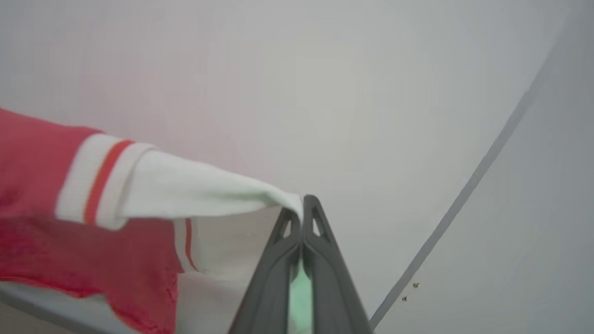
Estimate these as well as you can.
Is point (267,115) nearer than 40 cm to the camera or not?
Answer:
yes
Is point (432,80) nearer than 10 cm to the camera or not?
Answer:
no
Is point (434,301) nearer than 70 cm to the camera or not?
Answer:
yes
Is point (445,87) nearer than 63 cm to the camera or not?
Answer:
yes
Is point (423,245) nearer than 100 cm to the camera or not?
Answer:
yes
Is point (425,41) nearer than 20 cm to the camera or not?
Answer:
no
